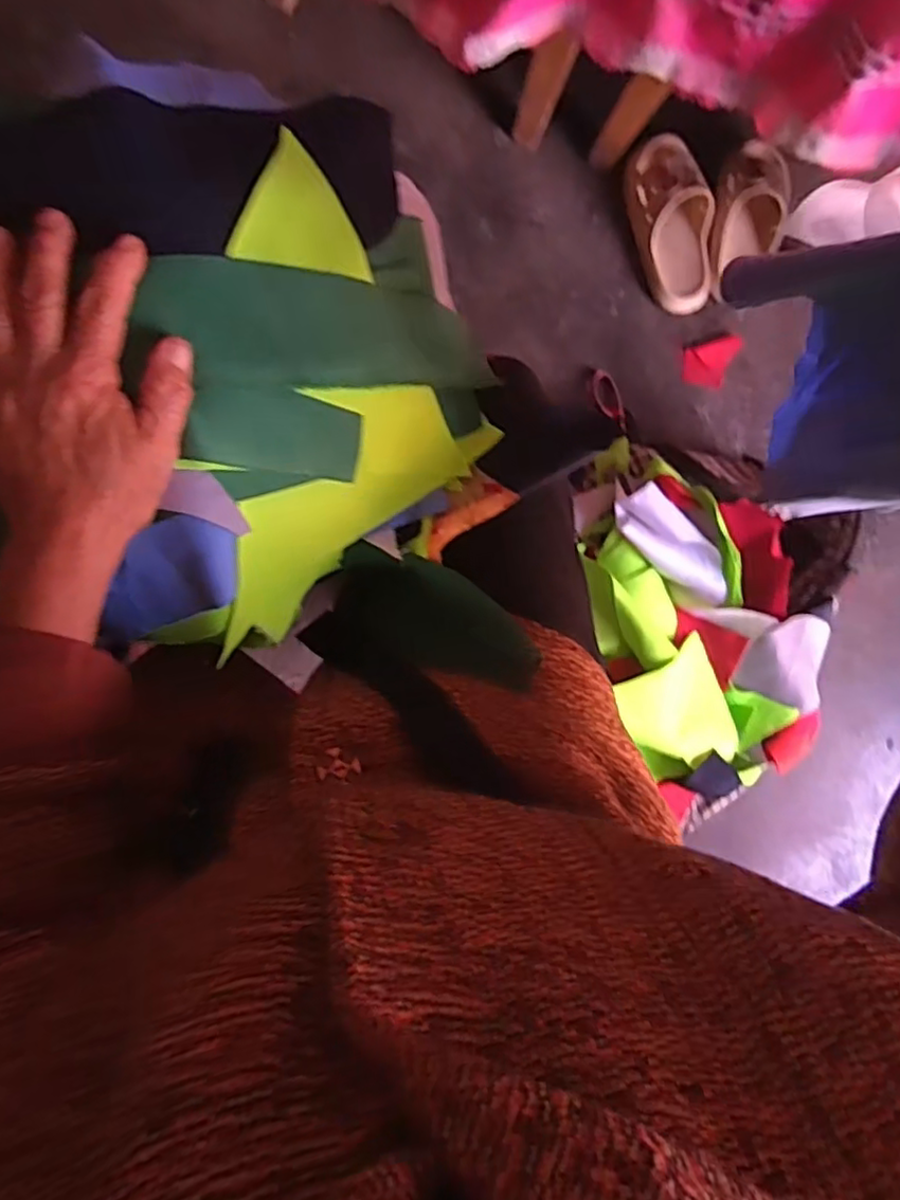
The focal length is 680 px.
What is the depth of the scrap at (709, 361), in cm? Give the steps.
Edge pixels: (683, 351), (741, 351)
Actual size across the view: about 8.0 cm
Size in pixels = 741 - 683 = 58 px
Distance = focal length * actual size / size in pixels = 680 * 8.0 / 58 = 93.8 cm
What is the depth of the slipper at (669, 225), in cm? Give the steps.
Edge pixels: (654, 136), (698, 312)
Actual size across the view: about 24.0 cm
Size in pixels = sqrt((698 - 654)^2 + (312 - 136)^2) = 181 px
Distance = focal length * actual size / size in pixels = 680 * 24.0 / 181 = 90.2 cm
